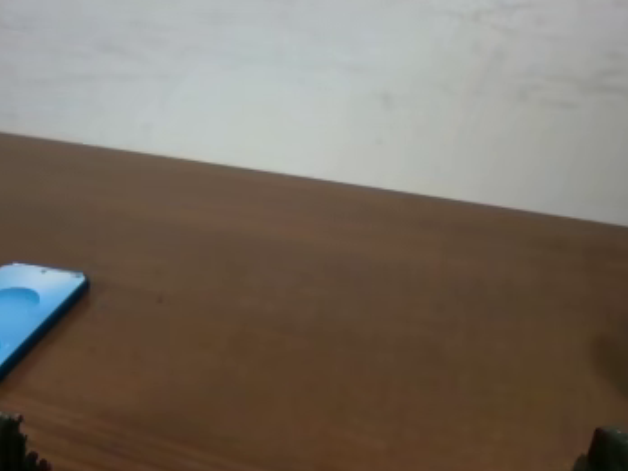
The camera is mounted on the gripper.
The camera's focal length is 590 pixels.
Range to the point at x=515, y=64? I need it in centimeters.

Around 54.8 centimeters

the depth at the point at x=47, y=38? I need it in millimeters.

Around 654 millimeters

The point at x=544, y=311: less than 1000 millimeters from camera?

Yes

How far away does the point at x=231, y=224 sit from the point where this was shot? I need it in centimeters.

Around 54.0 centimeters

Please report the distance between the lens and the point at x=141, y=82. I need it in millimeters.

Around 651 millimeters

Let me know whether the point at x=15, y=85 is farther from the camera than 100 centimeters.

No

